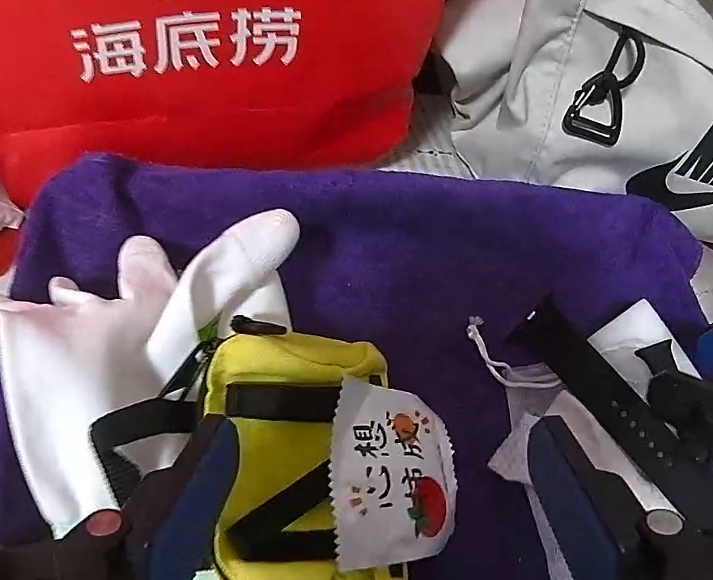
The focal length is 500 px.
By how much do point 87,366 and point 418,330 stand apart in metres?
0.145

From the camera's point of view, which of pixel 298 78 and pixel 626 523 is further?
pixel 298 78

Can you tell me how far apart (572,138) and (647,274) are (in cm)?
8.9

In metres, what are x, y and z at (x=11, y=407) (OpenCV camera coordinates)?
(-0.095, 0.031, 0.109)

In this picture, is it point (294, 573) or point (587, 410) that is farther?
point (587, 410)

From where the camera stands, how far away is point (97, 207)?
19.0cm

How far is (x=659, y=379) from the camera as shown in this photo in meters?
0.141

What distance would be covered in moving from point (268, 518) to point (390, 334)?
104 millimetres

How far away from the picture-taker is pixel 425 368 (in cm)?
21.5

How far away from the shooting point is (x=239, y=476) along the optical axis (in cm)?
14.2

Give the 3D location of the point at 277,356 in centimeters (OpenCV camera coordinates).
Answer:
(-2.4, 2.0, 14.9)

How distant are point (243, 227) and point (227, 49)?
7.9cm

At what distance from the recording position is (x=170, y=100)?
0.198 meters

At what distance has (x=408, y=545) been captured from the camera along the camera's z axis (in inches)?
5.95

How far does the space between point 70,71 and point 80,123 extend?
2.9 centimetres

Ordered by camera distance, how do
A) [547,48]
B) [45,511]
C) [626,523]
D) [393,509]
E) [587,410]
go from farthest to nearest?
[547,48] → [587,410] → [393,509] → [45,511] → [626,523]

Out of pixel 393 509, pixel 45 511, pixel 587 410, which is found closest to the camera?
pixel 45 511

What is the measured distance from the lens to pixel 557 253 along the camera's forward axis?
0.255 m

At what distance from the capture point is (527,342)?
0.731 ft

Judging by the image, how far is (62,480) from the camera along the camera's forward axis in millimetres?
113

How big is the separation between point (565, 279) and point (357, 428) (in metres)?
0.157

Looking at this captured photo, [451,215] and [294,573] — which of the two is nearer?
[294,573]

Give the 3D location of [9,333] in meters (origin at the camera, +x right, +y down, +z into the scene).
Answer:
(-0.095, 0.012, 0.112)
